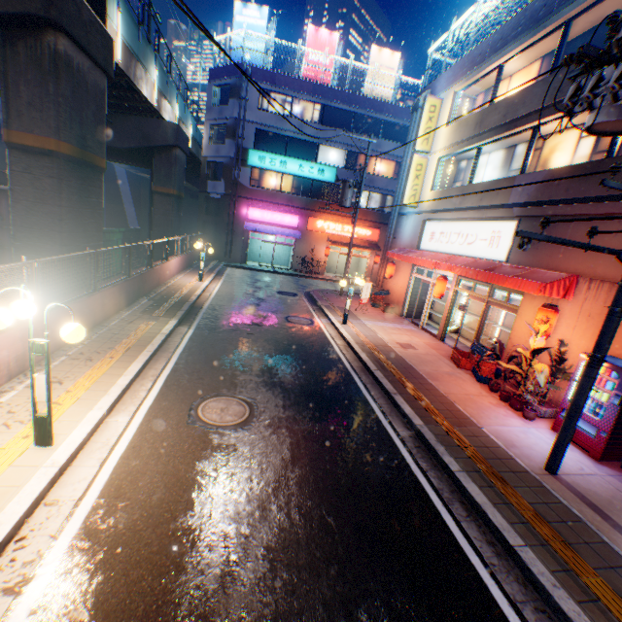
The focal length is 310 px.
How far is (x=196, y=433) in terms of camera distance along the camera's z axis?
5.75m

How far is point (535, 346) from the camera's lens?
8.33 metres

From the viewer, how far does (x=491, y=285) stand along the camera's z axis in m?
11.5

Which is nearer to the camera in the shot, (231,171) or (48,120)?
(48,120)

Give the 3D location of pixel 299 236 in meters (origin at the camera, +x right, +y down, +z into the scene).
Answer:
(-1.02, -6.76, 28.30)

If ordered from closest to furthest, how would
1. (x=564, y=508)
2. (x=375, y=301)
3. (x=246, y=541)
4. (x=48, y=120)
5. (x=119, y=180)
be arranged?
1. (x=246, y=541)
2. (x=564, y=508)
3. (x=48, y=120)
4. (x=375, y=301)
5. (x=119, y=180)

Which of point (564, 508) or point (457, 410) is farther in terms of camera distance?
point (457, 410)

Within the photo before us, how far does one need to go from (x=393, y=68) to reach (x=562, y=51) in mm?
21800

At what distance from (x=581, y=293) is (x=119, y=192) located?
58772mm

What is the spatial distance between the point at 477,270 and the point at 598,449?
5.92 metres

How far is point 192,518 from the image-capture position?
4137 mm

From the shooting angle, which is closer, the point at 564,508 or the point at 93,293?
the point at 564,508

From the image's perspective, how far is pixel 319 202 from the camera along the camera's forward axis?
2839cm

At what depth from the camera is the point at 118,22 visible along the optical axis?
508 inches

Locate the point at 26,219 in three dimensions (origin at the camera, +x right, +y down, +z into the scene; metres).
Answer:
(-8.73, -2.82, 9.55)

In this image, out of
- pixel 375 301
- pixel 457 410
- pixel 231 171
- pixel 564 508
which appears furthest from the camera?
pixel 231 171

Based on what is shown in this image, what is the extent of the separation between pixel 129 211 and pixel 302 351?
52271 mm

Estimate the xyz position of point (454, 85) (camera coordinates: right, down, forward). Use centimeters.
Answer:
(691, -1090, 1500)

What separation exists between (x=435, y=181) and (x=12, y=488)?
1808 centimetres

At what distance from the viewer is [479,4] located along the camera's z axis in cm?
1398

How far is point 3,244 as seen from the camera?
8.23 metres

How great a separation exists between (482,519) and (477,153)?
13.6 metres

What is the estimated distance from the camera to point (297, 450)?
577cm
